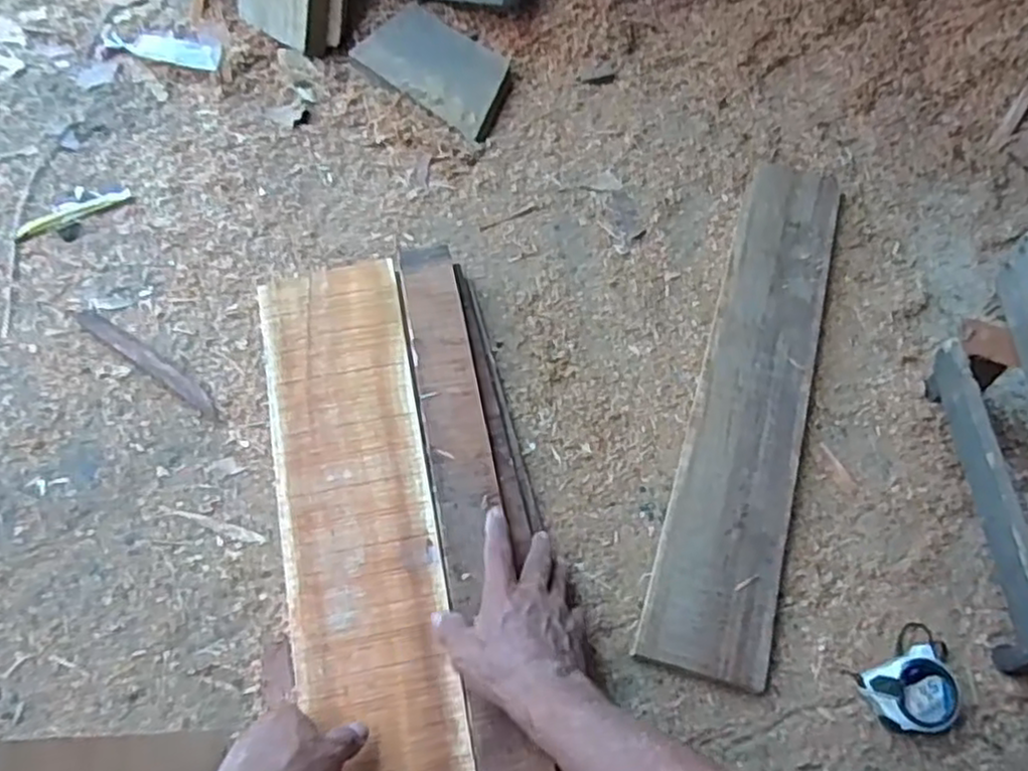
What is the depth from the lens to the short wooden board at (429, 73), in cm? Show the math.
Opposite edges: (357, 43), (488, 133)
True size across the view ≈ 21.8 cm
Size in the image = sqrt((488 - 357)^2 + (133 - 43)^2) = 159 px
Focal length ≈ 720 px
Distance from the camera = focal length * true size / size in the image = 720 * 21.8 / 159 = 98.7 cm
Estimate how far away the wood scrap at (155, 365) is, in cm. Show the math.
Opposite edges: (80, 310), (218, 411)
True size across the view ≈ 18.1 cm
Size in the image = sqrt((218 - 80)^2 + (411 - 310)^2) = 171 px
Distance from the camera = focal length * true size / size in the image = 720 * 18.1 / 171 = 76.2 cm
